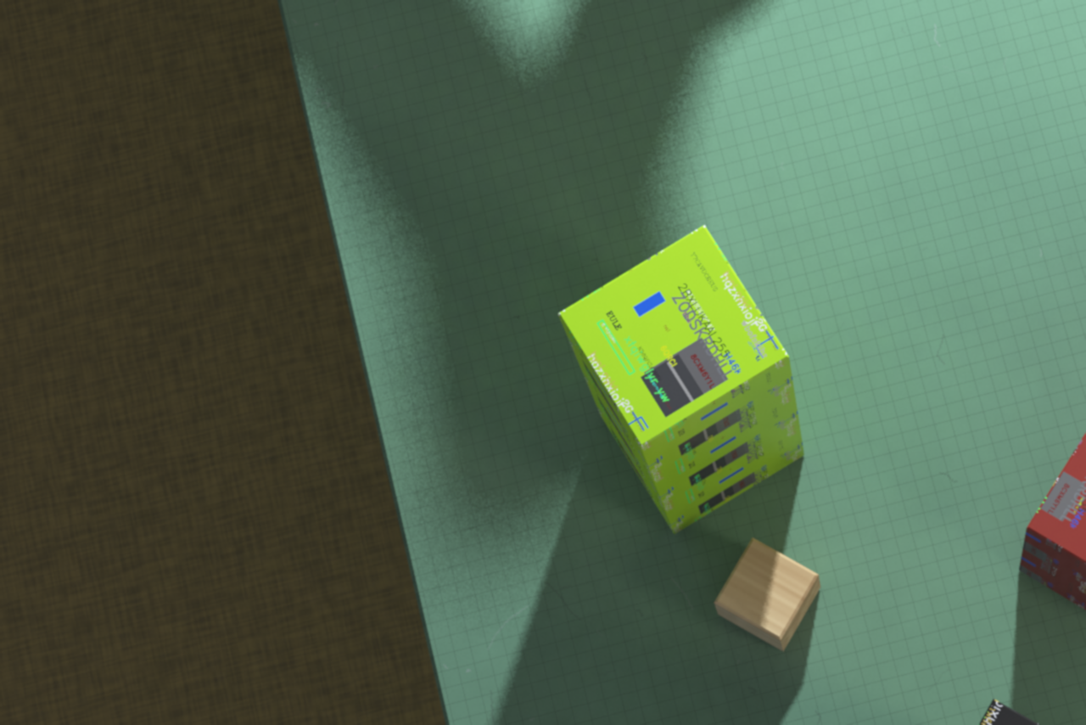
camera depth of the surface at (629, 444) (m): 1.43
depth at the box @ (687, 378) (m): 1.34
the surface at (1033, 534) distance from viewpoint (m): 1.41
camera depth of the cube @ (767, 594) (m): 1.48
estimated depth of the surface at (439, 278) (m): 1.57
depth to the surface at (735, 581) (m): 1.48
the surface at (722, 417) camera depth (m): 1.37
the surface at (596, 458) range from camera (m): 1.54
